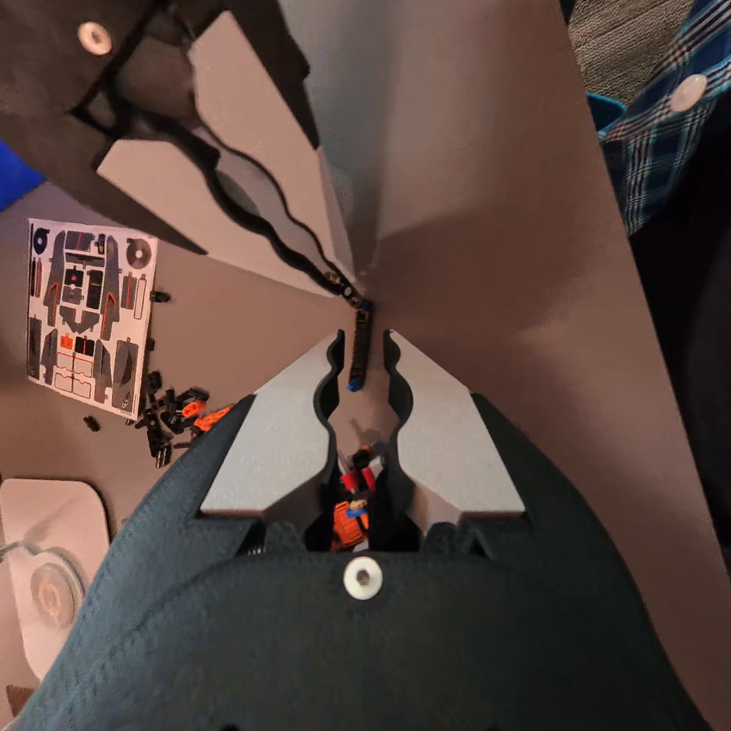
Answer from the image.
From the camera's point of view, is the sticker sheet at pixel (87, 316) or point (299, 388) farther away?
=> the sticker sheet at pixel (87, 316)
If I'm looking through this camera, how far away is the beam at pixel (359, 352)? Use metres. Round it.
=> around 0.18 m
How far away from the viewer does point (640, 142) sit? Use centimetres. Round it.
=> around 15 cm
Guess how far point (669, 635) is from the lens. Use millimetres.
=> around 150 mm
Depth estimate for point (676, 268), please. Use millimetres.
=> around 143 mm
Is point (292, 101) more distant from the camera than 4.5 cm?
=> yes
